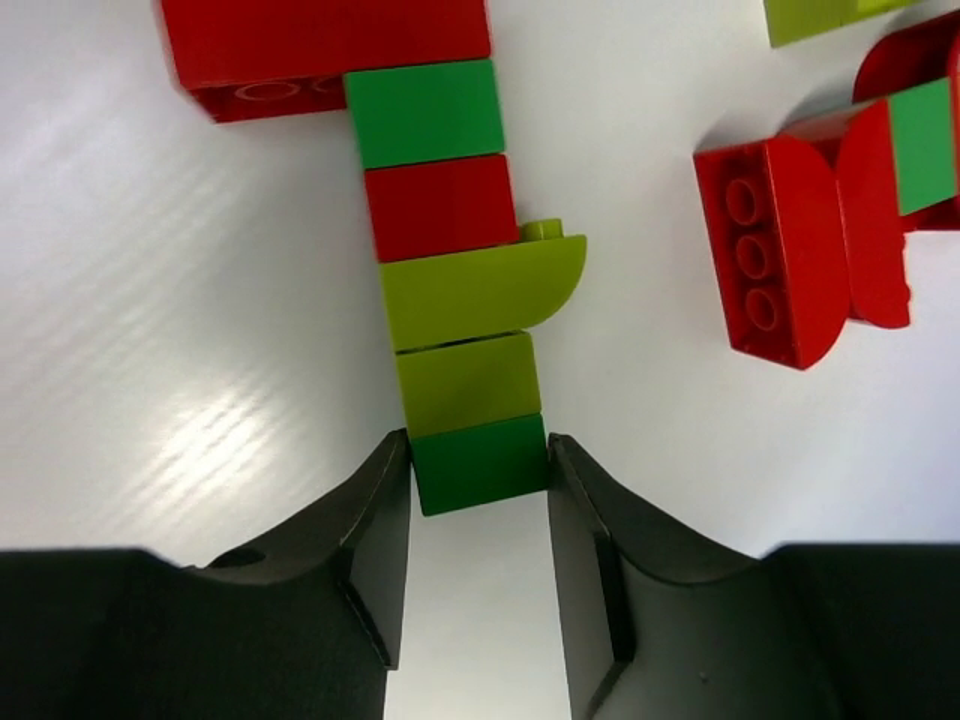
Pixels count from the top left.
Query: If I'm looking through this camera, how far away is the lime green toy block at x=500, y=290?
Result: 13.1 cm.
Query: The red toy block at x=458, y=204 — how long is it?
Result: 3.0 cm.
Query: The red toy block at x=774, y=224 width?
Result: 3.5 cm.
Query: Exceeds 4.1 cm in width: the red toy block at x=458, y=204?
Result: Nope.
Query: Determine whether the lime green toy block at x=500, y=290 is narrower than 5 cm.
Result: Yep.
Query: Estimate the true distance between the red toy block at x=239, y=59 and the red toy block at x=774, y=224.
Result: 13.0 cm.
